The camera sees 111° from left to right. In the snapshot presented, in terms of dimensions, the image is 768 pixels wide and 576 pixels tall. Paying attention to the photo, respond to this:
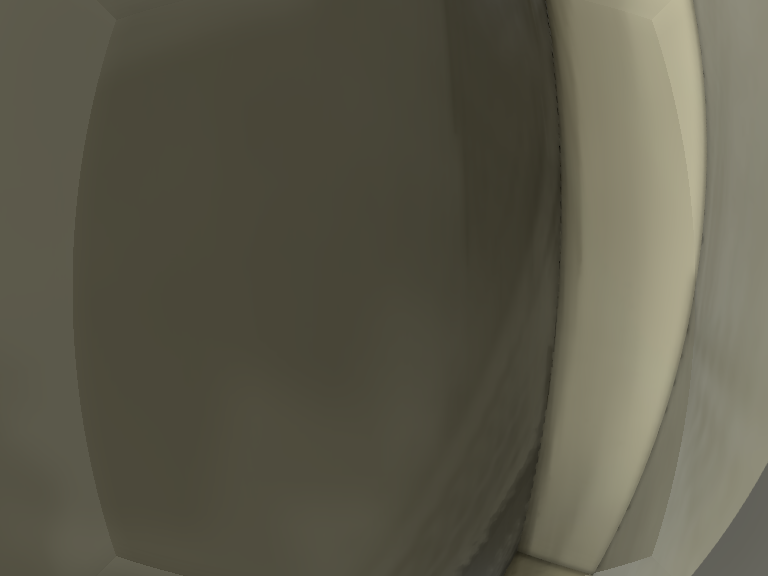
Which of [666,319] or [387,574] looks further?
[666,319]

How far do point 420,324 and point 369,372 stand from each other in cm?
3.7

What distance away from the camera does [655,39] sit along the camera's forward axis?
0.846 feet

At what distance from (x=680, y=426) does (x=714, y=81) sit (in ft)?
0.930

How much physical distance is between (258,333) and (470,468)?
0.724ft

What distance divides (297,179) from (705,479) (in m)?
0.239

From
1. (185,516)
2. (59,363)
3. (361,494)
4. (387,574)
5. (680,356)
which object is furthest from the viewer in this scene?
(680,356)

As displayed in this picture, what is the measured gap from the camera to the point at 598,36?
0.953 ft

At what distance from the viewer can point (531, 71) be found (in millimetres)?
269

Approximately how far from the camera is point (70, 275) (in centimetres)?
6.3

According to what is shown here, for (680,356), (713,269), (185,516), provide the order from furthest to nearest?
(680,356)
(713,269)
(185,516)

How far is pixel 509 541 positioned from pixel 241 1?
2.127ft

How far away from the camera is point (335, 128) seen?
0.117m

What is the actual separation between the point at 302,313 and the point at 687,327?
404 mm

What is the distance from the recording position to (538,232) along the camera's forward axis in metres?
0.314

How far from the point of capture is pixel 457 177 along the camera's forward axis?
185 mm

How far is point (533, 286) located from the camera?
320mm

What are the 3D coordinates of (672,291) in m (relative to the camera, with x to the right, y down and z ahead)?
(0.295, 0.004, 0.331)

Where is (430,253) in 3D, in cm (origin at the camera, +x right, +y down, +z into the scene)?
(2.0, -1.5, 17.3)

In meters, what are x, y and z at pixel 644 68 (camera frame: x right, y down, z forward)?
(0.245, -0.207, 0.277)

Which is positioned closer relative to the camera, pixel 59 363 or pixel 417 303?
pixel 59 363

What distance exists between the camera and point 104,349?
70 mm

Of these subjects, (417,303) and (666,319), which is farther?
(666,319)
